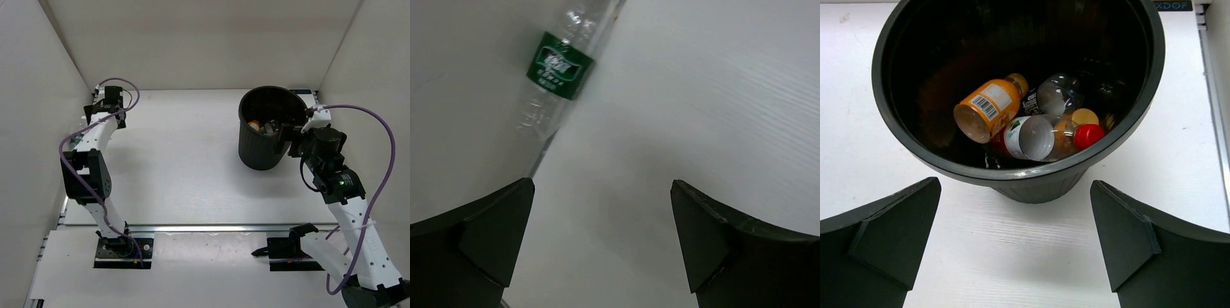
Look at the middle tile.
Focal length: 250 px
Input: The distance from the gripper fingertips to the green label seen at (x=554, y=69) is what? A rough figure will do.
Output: approx. 17 centimeters
